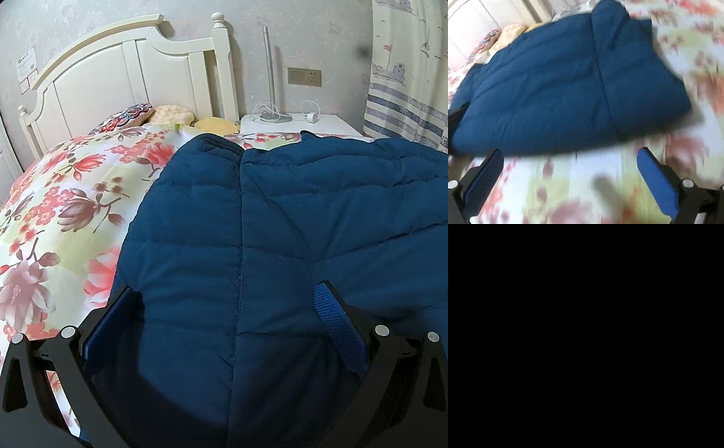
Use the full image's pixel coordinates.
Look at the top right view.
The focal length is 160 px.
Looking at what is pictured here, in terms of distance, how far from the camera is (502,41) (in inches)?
36.85

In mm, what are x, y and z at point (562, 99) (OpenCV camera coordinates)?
(-25, -13, 169)

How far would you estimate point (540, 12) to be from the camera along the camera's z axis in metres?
1.008

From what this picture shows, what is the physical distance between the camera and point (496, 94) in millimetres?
202

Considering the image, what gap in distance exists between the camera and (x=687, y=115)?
0.152 metres

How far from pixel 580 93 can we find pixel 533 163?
0.104 m

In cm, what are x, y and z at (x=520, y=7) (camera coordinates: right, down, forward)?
(-48.2, -78.9, 96.9)

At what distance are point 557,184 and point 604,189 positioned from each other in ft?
0.169

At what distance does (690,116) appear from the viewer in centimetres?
14.9

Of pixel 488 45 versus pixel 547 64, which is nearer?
pixel 547 64

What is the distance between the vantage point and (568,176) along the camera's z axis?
0.531ft

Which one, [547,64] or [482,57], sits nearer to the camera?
[547,64]

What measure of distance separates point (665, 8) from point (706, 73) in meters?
0.240

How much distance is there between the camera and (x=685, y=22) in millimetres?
243

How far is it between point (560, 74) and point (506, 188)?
0.160 metres

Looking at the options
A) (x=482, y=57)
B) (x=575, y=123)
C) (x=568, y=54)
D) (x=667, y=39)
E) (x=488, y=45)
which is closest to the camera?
(x=575, y=123)

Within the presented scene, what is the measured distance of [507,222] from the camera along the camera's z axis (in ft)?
0.472

